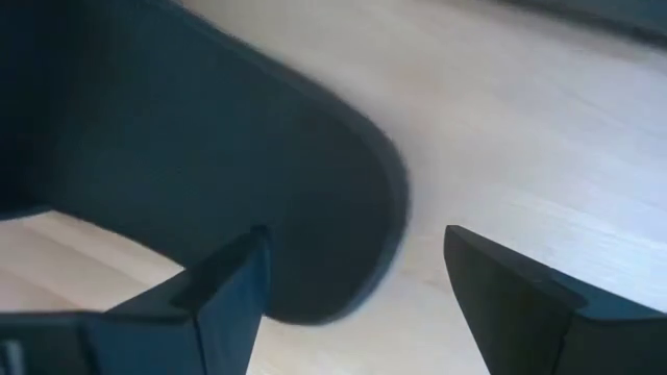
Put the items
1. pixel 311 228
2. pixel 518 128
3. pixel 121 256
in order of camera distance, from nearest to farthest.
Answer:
pixel 518 128, pixel 311 228, pixel 121 256

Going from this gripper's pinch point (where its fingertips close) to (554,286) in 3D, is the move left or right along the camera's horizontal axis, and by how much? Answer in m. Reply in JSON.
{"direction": "right", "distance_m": 0.034}

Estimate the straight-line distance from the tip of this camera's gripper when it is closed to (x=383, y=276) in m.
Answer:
0.039

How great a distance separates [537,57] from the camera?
0.110 metres

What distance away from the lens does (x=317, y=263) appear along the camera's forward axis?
0.474 feet

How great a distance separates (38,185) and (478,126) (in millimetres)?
205

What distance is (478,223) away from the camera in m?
0.130

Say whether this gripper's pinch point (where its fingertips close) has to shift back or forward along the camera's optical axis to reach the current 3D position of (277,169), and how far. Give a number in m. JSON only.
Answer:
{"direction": "forward", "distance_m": 0.029}

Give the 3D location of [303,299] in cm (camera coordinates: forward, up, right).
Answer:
(15.1, -5.1, -1.3)

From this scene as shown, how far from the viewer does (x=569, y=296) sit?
6.4 cm

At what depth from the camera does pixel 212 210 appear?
5.89 inches

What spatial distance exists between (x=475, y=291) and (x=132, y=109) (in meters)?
0.151

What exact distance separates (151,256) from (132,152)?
5.2 centimetres

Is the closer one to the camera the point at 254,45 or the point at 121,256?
the point at 254,45

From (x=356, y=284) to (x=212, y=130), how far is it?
8.9 cm

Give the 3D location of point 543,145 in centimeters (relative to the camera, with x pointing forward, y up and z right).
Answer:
(11.7, 1.4, 7.3)

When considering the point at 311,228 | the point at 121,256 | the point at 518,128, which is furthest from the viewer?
the point at 121,256

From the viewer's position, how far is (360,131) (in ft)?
0.421

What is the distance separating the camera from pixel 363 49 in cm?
12.2

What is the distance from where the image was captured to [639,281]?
0.121 meters

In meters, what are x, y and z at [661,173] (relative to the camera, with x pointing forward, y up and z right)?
(0.111, 0.004, 0.109)

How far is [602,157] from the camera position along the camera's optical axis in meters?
0.114

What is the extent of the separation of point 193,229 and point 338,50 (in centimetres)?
10.1

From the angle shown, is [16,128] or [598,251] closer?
[598,251]

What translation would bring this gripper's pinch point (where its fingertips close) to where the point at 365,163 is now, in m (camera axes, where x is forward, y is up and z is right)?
(0.021, 0.027, 0.002)

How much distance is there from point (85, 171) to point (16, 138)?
0.038 metres

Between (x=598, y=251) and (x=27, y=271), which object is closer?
(x=598, y=251)
